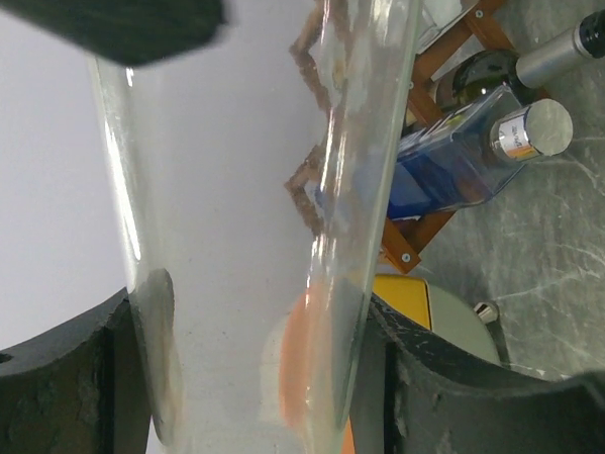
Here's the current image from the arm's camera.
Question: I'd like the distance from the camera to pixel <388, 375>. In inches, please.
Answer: about 3.7in

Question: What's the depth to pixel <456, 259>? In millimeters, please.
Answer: about 578mm

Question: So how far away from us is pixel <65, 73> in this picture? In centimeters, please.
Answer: about 45.7cm

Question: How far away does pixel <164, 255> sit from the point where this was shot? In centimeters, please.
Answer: about 9.3cm

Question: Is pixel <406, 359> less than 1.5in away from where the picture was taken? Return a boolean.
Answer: false

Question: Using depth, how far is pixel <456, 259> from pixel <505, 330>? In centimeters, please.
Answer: about 11.9cm

